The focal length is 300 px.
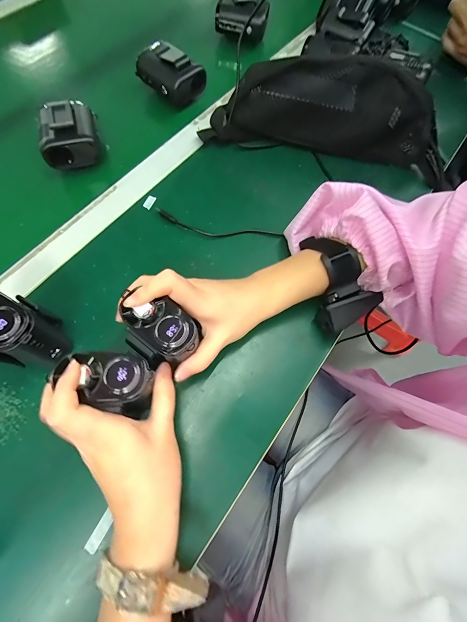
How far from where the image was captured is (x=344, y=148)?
419 millimetres

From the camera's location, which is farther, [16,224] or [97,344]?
[16,224]

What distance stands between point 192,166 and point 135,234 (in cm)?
12.7

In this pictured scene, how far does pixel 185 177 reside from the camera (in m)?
0.395

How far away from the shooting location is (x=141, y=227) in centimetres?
36.3

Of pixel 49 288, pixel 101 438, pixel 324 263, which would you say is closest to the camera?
pixel 101 438

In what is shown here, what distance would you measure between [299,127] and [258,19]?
0.238 meters

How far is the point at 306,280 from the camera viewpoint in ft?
0.952

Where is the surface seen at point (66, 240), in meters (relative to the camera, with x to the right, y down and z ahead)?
(-0.192, -0.082, 0.342)

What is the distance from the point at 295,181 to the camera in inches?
16.28

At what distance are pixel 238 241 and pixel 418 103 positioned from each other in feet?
0.905

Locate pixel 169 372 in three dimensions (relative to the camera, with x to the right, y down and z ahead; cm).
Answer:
(-5.4, 5.2, 25.1)

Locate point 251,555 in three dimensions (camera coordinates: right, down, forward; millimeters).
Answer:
(22, 306, 371)

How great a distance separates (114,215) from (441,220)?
0.350 m

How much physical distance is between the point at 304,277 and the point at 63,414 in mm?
227

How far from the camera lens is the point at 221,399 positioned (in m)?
0.298

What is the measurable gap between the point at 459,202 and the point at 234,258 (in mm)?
223

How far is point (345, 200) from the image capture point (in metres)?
0.289

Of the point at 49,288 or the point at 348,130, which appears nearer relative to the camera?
the point at 49,288

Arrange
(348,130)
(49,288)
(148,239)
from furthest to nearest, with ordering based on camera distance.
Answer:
1. (348,130)
2. (148,239)
3. (49,288)

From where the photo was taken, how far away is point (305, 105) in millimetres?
384

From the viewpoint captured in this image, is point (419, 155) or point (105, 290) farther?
point (419, 155)

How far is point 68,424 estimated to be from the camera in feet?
0.631
